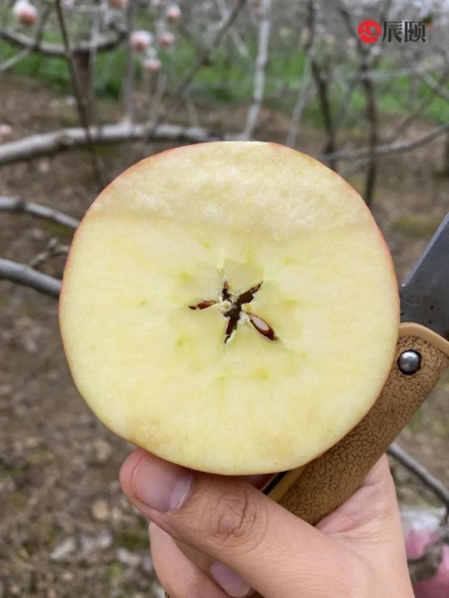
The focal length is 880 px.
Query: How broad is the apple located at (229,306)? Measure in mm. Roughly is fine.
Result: About 80 mm.
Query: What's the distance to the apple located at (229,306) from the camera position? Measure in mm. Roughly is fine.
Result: About 211 mm.
